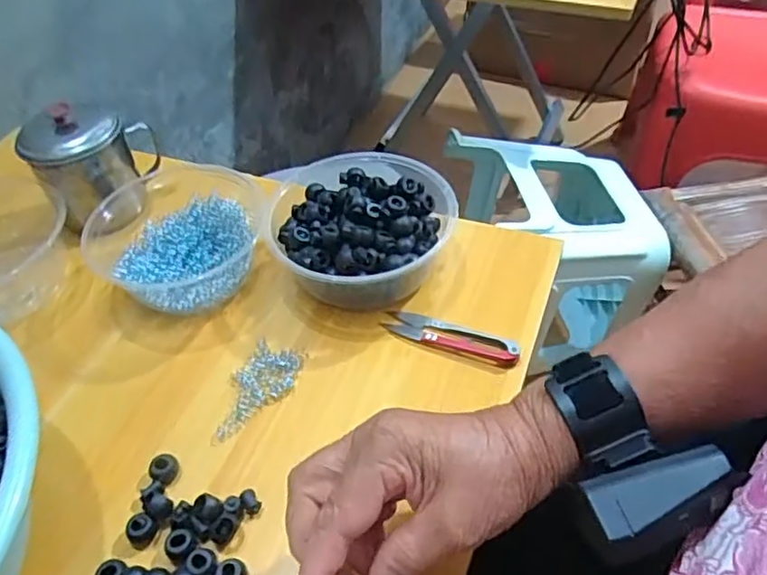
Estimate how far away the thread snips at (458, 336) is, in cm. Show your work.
Opposite edges: (382, 322), (518, 360)
Real size ≈ 10.2 cm
Size in the image = √((518 - 382)² + (360 - 322)²) = 141 px
Focal length ≈ 630 px
Depth = focal length × real size / size in the image = 630 × 10.2 / 141 = 45.6 cm
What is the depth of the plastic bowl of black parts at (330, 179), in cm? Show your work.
Opposite edges: (266, 225), (455, 225)
Real size ≈ 14.7 cm
Size in the image = 455 - 266 = 189 px
Depth = focal length × real size / size in the image = 630 × 14.7 / 189 = 49.0 cm
